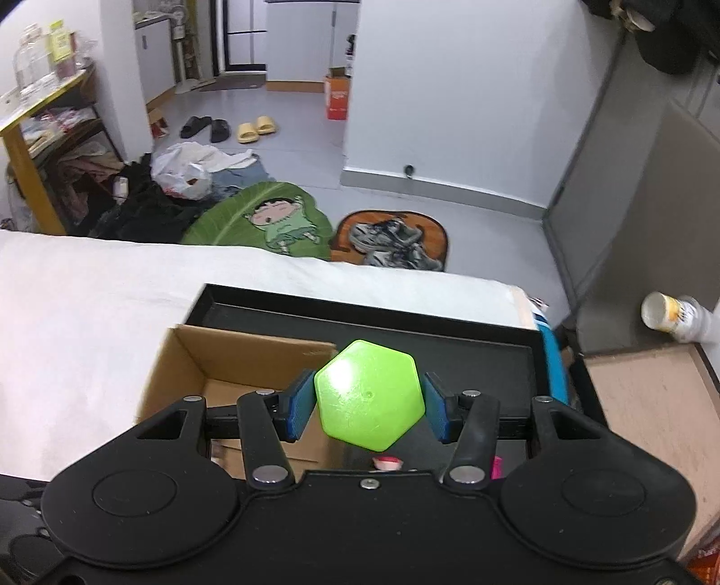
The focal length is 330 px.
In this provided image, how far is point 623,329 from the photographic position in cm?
47.7

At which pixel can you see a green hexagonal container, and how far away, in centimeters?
[370,394], 12.9 centimeters

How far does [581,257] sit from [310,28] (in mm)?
2177

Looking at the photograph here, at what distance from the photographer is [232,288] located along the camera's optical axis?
1.253 ft

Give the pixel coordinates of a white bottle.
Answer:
(675,315)

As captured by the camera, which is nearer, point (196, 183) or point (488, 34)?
point (488, 34)

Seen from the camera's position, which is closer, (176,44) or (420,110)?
(420,110)

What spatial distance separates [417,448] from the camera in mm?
311

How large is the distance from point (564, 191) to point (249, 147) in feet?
4.983

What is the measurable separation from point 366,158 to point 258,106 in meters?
1.162

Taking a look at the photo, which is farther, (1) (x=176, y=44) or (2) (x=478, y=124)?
(1) (x=176, y=44)

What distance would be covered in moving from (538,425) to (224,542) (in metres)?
0.075

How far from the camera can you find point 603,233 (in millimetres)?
936

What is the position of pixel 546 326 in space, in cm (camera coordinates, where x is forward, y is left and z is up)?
(42.2, -24.6, -3.6)

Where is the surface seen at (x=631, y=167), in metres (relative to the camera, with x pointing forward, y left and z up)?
(0.768, -0.836, 0.426)

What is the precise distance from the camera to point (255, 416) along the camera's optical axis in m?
0.082

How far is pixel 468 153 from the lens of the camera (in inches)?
48.04

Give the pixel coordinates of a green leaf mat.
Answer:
(270, 221)

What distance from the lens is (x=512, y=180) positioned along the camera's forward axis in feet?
4.196

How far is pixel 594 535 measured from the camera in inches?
1.36
